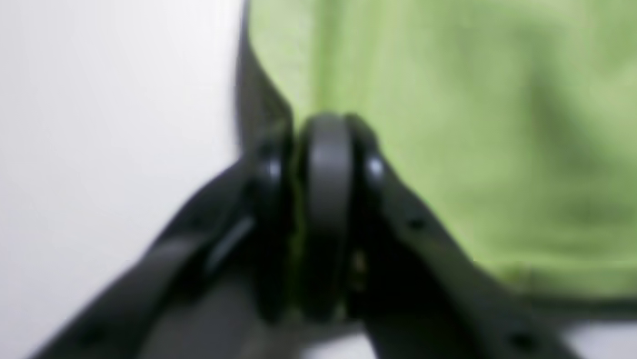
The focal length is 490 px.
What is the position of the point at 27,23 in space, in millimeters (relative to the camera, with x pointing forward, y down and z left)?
(127, -41, 76)

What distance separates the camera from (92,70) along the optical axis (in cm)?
12.9

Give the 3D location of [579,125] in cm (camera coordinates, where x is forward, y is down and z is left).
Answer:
(14.5, -1.6, -7.6)

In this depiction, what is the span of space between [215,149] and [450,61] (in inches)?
2.80

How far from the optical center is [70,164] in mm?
124

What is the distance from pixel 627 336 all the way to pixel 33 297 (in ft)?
0.542

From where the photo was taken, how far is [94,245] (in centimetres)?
12.2

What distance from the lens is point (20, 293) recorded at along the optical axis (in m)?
0.118

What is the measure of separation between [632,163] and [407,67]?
7.3 cm

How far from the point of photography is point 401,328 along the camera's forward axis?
0.279 feet

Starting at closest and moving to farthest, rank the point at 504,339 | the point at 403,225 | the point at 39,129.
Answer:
the point at 504,339
the point at 403,225
the point at 39,129

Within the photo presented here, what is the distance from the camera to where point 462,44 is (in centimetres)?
14.5

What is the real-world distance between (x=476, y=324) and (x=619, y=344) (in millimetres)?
112

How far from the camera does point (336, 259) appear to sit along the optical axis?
0.321 feet

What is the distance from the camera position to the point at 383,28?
0.140 m

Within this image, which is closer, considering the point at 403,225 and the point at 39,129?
the point at 403,225

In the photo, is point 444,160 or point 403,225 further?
point 444,160

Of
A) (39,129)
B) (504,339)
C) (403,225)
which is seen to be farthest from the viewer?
(39,129)

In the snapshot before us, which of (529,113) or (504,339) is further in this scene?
(529,113)

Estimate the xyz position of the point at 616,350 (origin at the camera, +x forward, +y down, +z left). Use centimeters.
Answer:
(14.6, 5.1, -8.8)

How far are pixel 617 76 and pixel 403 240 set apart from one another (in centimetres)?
11.6

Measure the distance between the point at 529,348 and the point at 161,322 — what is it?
48 mm

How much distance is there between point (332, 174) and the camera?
0.095 meters
